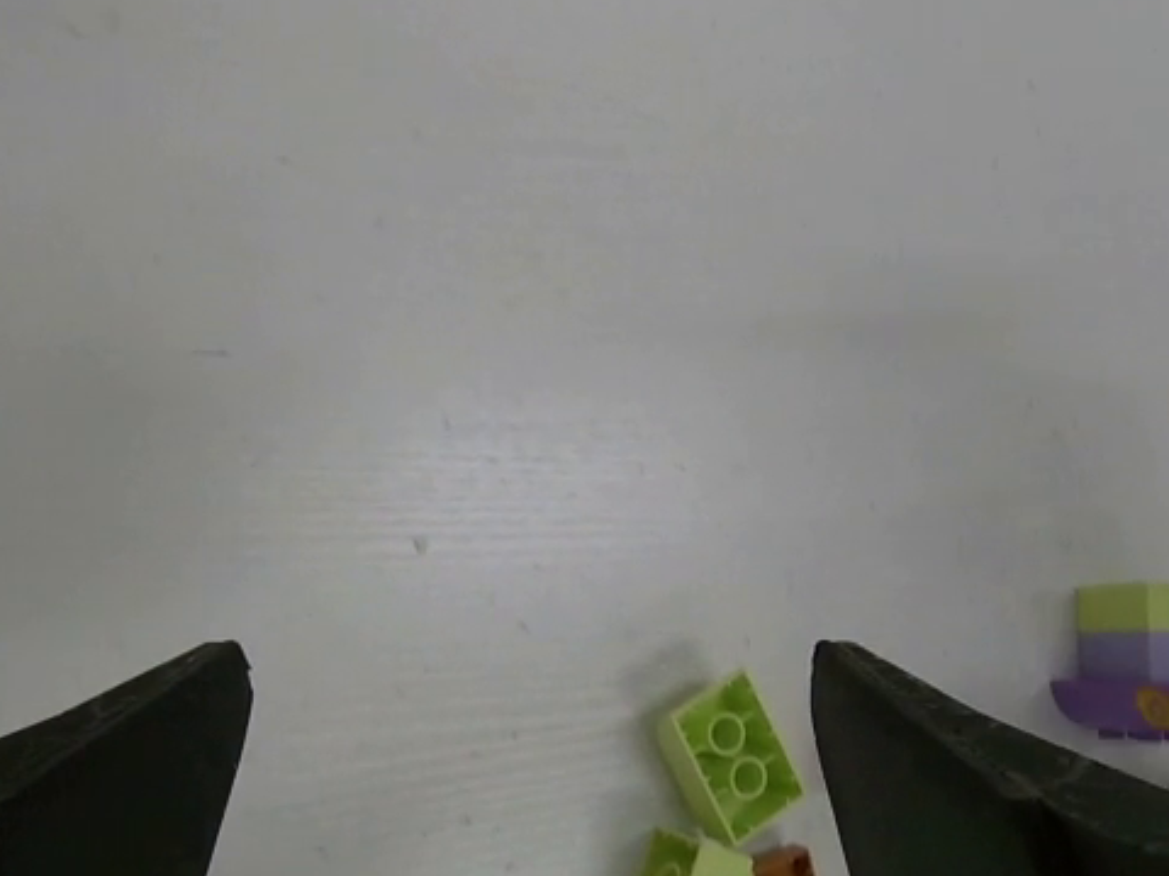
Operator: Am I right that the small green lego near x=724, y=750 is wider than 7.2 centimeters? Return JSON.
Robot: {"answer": false}
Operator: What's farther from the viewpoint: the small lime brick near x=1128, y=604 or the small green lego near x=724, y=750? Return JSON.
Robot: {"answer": "small lime brick"}
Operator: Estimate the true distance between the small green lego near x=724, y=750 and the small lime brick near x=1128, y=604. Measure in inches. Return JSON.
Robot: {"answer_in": 7.4}
